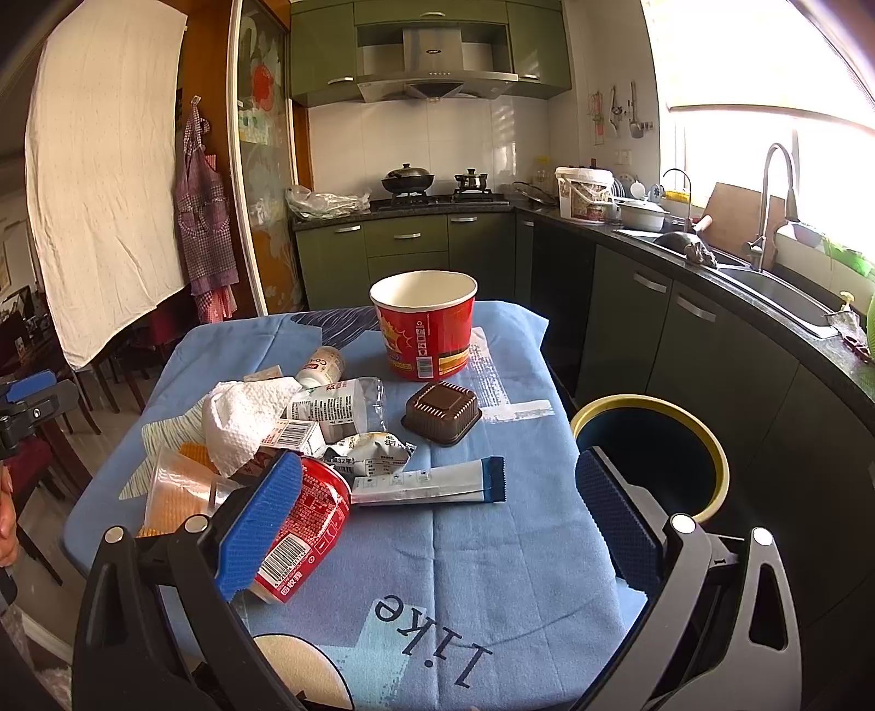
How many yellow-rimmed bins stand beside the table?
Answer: Just one
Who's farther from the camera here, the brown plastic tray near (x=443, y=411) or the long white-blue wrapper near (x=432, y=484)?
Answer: the brown plastic tray
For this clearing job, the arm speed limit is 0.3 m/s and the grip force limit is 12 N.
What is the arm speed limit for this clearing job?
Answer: The arm speed limit is 0.3 m/s.
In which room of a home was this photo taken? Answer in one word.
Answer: Kitchen
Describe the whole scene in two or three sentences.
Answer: A table with a blue cloth holds a pile of used packaging, including a red can, a red paper tub, a crumpled white tissue and a brown plastic tray. A dark bin with a yellow rim stands to the right of the table. Behind it are green cabinets, a stove with pots under a range hood, and a sink by a bright window.
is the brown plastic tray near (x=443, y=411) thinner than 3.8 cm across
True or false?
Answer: false
